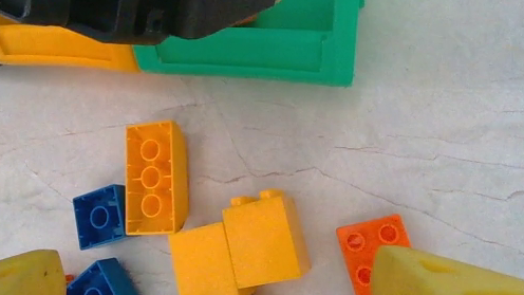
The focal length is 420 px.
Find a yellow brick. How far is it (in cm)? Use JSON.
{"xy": [264, 234], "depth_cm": 19.9}
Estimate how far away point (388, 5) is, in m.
0.232
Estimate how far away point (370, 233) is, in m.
0.202
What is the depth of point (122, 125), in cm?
28.0
